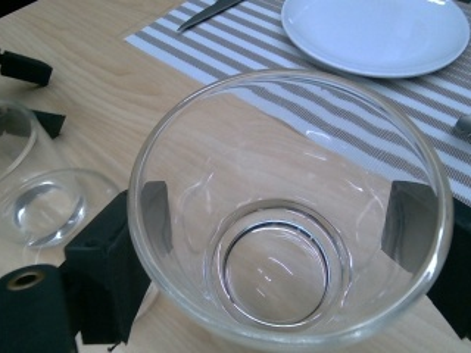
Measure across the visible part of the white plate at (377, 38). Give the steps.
Physical span ≈ 18.4 cm
Edges: (290, 38), (468, 38)
Span in the image = 468 - 290 = 178 px
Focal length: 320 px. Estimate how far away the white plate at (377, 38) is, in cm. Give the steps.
Depth = focal length * physical span / span in the image = 320 * 18.4 / 178 = 33.1 cm
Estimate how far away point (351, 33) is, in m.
0.361
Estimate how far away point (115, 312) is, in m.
0.067
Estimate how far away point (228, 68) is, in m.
0.339
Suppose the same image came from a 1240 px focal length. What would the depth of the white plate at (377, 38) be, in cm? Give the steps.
Depth = focal length * physical span / span in the image = 1240 * 18.4 / 178 = 128.2 cm
